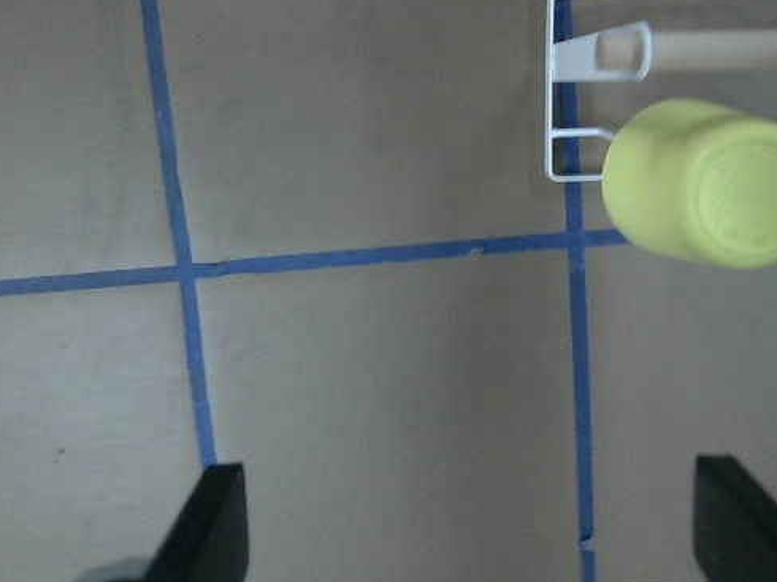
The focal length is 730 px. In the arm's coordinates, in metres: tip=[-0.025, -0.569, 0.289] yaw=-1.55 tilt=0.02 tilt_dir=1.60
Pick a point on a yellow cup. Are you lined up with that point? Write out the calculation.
Yellow cup: at (712, 184)
Spot straight below the gripper: (441, 260)
Offset right in the picture ≈ 0.101 m
Offset up in the picture ≈ 0.054 m
Picture right, in the arm's axes = (cos(yaw), sin(yaw)) = (cos(-1.55), sin(-1.55)) = (0.021, -1.000)
Picture up, in the arm's axes = (-sin(yaw), cos(yaw)) = (1.000, 0.021)
Move = offset right × picture right + offset up × picture up = 0.101 × (0.021, -1.000) + 0.054 × (1.000, 0.021) = (0.056, -0.100) m
Goal = tip + move = (-0.025, -0.569) + (0.056, -0.100) = (0.031, -0.669) m
Length of the move = √(0.056² + (-0.100)²) = 0.115 m
Lined up (within 0.02 m)? 0.115 ≥ 0.02, so no
